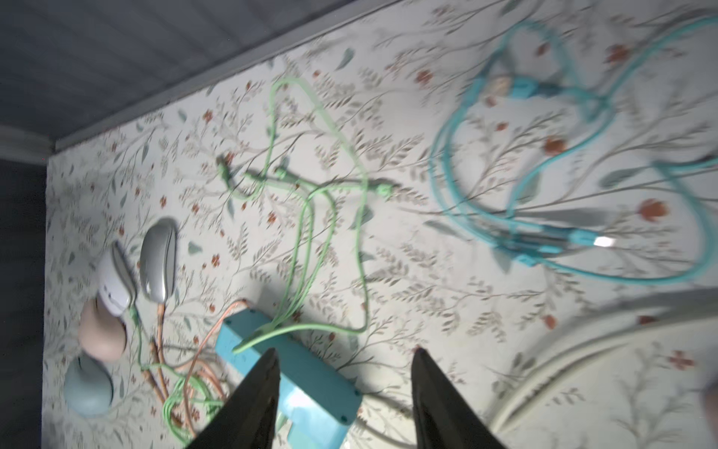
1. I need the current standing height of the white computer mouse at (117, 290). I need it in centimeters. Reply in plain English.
I'd say 2.5 cm.
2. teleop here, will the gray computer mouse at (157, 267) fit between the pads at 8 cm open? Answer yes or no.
Yes.
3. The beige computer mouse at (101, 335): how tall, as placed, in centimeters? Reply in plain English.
I'd say 3.5 cm.
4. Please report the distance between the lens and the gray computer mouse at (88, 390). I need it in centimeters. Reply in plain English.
That's 40.6 cm.
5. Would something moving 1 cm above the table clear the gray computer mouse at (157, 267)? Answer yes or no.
No.
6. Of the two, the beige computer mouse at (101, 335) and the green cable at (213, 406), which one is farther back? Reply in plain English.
I think the beige computer mouse.
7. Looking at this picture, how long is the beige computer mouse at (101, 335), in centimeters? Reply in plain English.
I'd say 9.2 cm.
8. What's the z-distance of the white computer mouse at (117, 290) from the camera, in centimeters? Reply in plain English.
39.6 cm from the camera.
